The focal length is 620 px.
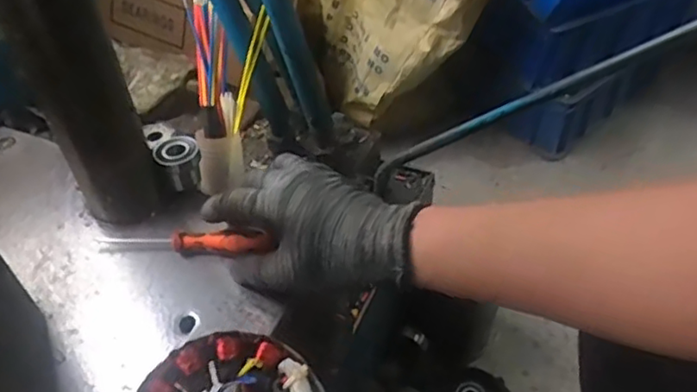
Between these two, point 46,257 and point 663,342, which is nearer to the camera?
point 663,342

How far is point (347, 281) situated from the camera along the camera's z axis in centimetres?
42.5

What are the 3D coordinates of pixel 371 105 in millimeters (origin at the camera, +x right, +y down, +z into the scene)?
(43, -168, 1159)

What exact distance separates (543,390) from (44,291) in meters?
0.704

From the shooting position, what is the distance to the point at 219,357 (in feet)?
0.934

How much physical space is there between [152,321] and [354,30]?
78.6cm

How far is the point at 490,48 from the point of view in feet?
4.143

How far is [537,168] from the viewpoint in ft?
4.071

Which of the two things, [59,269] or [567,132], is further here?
[567,132]

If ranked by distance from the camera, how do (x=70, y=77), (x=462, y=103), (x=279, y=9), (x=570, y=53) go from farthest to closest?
(x=462, y=103) > (x=570, y=53) > (x=279, y=9) > (x=70, y=77)

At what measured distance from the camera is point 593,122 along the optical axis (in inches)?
55.24

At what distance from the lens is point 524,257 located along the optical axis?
40.0 cm

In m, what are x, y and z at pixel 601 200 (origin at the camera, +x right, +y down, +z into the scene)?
(0.160, 0.003, 0.392)

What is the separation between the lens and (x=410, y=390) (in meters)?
0.890

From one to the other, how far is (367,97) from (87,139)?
731 millimetres

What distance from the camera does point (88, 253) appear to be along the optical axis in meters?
0.511

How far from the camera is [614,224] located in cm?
38.5

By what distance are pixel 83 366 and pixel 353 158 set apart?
374 mm

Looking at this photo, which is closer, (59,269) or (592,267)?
(592,267)

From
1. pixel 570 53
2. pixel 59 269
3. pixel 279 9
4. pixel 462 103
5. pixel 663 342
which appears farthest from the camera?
pixel 462 103

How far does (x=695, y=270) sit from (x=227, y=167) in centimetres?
42.0

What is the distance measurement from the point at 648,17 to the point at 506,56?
0.887ft

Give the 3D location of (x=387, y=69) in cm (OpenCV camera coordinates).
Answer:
(6.9, -22.3, 109.7)
